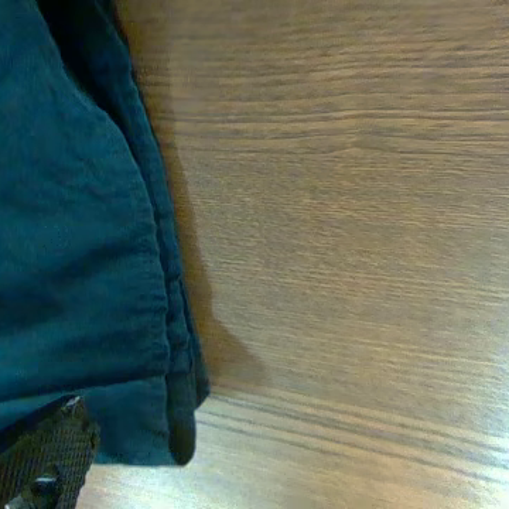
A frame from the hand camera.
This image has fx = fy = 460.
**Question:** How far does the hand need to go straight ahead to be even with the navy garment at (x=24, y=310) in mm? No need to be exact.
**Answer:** 176 mm.

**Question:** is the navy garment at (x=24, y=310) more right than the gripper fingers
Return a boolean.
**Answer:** False

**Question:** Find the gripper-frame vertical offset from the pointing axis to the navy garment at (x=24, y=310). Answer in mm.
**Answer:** Down 83 mm.

